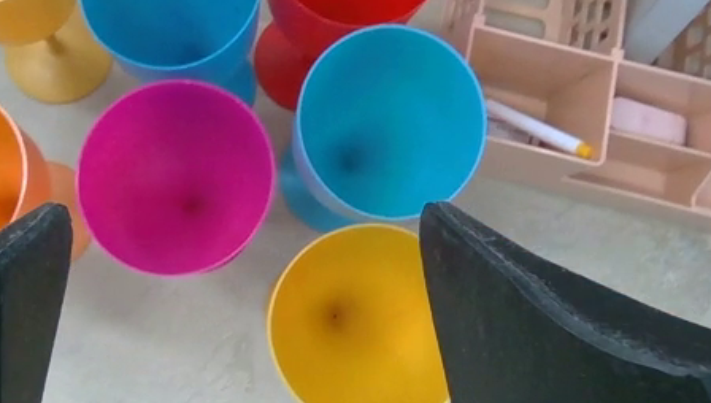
If you measured from the camera, would point [80, 243] or point [135, 257] be closer? point [135, 257]
Length of the straight line joining point [80, 243] and point [518, 191], in millimeters? Leave out the unit. 288
How far does the camera sit from point [570, 216], in millimeters? Leave out the unit. 483
So how far away from us is point [634, 280] in this picture, in millimeters? Leave out the unit. 485
How far is point [467, 0] from where the picture was taken, in millimeters? Leave out the unit. 430
I'd like the distance from the camera to point [518, 191]. Measure in millimeters. Leave out the unit. 477
Can you tell how far point [568, 34] is from the camera, in millimeters? Leave out the unit. 478
How far apart, point to point, are point [135, 257] and point [467, 0], in millimeters? Leave out the unit. 261
